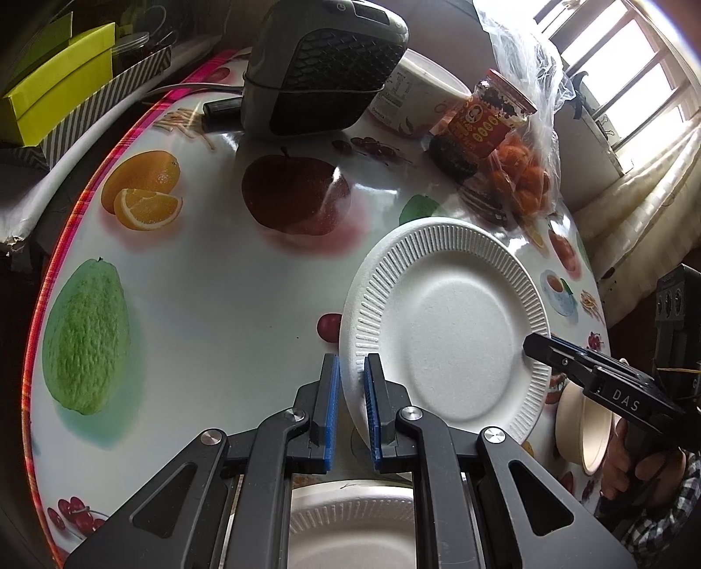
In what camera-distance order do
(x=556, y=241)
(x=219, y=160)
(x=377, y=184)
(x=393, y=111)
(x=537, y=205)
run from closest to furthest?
1. (x=219, y=160)
2. (x=377, y=184)
3. (x=393, y=111)
4. (x=537, y=205)
5. (x=556, y=241)

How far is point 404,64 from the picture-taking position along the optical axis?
18.9 centimetres

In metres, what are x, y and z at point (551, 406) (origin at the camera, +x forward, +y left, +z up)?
(0.209, -0.216, -0.121)

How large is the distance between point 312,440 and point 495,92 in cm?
30.0

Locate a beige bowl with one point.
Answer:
[582,424]

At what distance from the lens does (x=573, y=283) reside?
329 millimetres

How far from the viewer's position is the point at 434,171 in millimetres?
264

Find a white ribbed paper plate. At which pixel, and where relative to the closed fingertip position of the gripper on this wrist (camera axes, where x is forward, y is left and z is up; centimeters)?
[443, 332], offset (2.4, -5.7, 1.1)

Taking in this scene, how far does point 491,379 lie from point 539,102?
1.187ft

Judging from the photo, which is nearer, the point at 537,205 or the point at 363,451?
the point at 363,451

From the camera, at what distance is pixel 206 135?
0.172 meters

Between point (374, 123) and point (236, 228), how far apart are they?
211 millimetres

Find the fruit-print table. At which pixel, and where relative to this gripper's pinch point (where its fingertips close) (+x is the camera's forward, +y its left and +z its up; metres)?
(210, 284), offset (0.007, 0.078, 0.040)

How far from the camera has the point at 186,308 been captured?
0.420 ft

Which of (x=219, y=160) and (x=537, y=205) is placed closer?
(x=219, y=160)

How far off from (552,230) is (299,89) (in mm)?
457

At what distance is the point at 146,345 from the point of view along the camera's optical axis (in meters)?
0.112

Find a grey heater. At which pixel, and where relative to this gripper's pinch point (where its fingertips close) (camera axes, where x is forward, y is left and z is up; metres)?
(320, 65), offset (-0.004, 0.018, 0.182)

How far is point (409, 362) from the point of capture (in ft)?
0.472

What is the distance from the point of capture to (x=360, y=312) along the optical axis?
13.1cm

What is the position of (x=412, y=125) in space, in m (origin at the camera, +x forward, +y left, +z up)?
(0.258, -0.072, 0.192)
